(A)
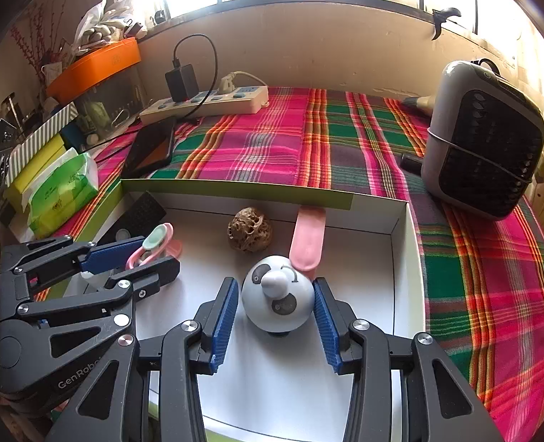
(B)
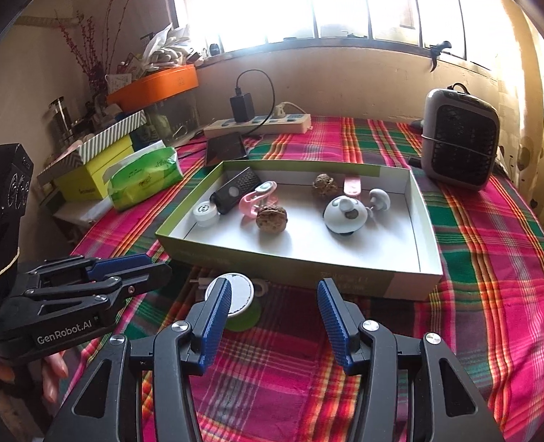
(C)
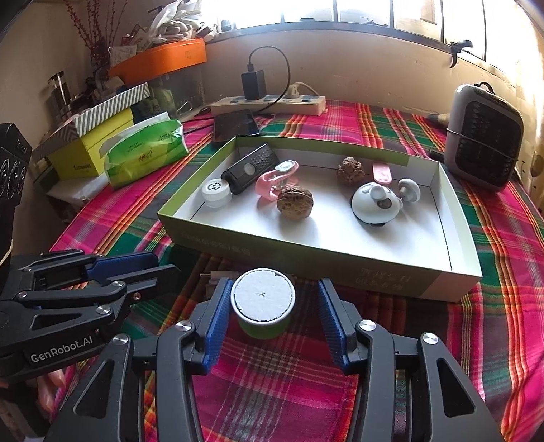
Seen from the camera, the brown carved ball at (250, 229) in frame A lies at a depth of 13.3 centimeters.
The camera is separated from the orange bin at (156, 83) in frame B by 41.3 centimeters.
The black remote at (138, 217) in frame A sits 15.4 centimeters from the camera.
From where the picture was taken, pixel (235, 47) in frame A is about 36.2 centimeters away.
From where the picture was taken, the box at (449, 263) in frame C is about 13.5 centimeters away.
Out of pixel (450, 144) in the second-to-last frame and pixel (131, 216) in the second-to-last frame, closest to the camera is pixel (450, 144) in the second-to-last frame.
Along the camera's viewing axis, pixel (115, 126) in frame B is 35.2 centimeters out.
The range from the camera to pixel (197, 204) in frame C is 20.7 centimeters.
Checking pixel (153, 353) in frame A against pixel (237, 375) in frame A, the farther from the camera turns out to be pixel (237, 375) in frame A.
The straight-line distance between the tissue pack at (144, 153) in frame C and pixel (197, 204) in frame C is 15.3 centimeters.
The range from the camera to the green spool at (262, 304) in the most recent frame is 11.1 centimeters.
